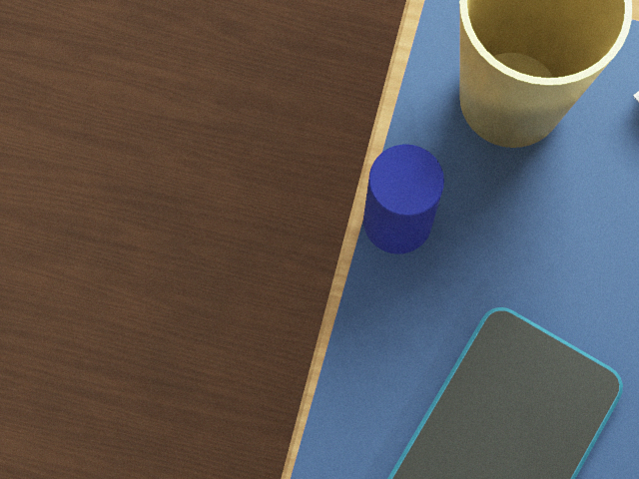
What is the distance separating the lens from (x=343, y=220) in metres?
1.51

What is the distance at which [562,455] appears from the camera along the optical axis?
0.73m

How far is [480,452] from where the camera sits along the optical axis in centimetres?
73.1

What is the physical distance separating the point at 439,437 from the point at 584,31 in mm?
200

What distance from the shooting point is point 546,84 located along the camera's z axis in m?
0.67

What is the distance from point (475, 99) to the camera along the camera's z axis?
73.3cm

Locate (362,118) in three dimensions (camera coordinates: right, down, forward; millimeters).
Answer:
(42, -119, 1542)

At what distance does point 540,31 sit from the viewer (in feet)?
2.51

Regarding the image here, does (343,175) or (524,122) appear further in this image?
(343,175)

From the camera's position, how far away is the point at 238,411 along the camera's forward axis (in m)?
1.46

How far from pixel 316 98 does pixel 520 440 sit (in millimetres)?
852

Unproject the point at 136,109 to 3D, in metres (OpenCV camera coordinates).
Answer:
(-0.179, -0.127, 1.541)

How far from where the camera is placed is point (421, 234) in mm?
741

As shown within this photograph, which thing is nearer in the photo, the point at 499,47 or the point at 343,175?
the point at 499,47

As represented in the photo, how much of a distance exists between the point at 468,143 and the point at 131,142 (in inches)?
31.33

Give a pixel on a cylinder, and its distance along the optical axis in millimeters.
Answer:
[402, 198], 703 millimeters

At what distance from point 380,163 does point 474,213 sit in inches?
3.26

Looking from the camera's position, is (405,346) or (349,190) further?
(349,190)
